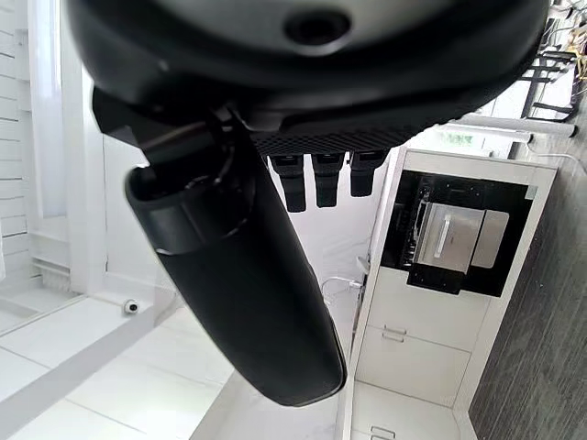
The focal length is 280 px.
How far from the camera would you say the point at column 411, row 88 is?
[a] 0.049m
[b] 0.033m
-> a
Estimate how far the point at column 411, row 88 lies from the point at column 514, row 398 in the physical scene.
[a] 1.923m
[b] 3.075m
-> a
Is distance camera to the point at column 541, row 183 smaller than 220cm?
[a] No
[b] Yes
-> b
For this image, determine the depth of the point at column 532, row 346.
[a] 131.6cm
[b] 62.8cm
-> a
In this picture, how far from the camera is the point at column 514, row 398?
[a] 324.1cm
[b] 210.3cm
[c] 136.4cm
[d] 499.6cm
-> c
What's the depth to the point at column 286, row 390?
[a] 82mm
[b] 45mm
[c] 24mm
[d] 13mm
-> a
